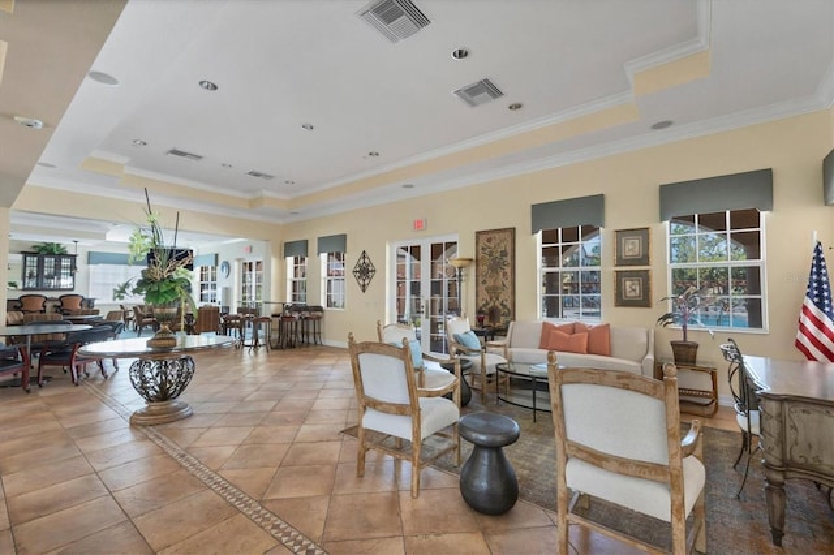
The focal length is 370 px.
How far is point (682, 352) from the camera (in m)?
4.125
